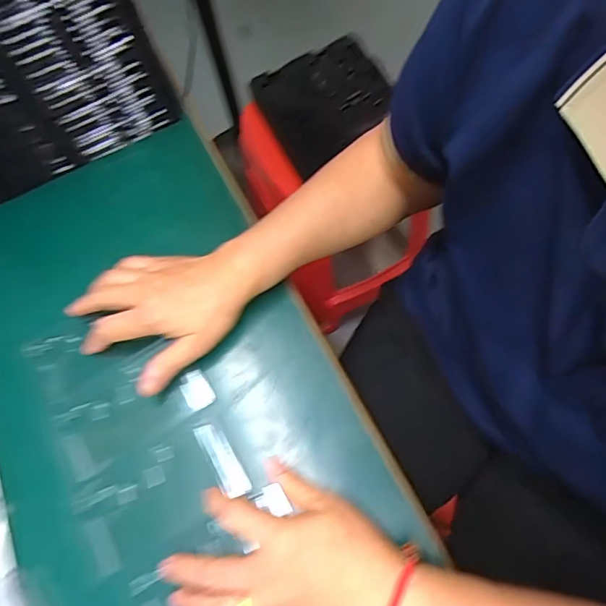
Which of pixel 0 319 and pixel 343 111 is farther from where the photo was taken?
pixel 343 111

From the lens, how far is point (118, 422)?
383 mm

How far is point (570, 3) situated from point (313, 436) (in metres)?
0.315

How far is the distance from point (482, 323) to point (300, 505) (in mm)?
187

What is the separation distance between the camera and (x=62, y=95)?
0.437m

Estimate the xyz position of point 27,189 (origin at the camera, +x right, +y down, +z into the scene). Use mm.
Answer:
(-306, -127, 500)

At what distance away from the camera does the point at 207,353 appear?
1.289 ft

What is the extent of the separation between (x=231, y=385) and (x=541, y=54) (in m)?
0.310

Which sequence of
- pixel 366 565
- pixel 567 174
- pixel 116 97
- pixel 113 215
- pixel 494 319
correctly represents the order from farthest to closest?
pixel 113 215 → pixel 116 97 → pixel 494 319 → pixel 366 565 → pixel 567 174

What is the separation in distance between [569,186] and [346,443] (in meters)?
0.248

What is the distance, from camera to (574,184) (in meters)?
0.218

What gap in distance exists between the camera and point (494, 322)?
0.316m

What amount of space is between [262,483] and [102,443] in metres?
0.140

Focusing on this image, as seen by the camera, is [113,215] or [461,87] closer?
[461,87]

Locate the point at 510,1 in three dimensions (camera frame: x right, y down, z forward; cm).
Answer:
(9.2, -13.4, 19.9)

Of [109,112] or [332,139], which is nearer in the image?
[109,112]

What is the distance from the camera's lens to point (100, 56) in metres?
0.426

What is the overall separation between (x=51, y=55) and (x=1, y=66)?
0.139 feet

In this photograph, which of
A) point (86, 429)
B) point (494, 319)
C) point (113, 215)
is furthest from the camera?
point (113, 215)

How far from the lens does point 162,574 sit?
324mm

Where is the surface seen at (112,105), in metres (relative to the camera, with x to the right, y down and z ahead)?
(-0.199, -0.206, 0.470)

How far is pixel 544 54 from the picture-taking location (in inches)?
7.66

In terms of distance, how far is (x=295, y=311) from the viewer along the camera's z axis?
410 millimetres
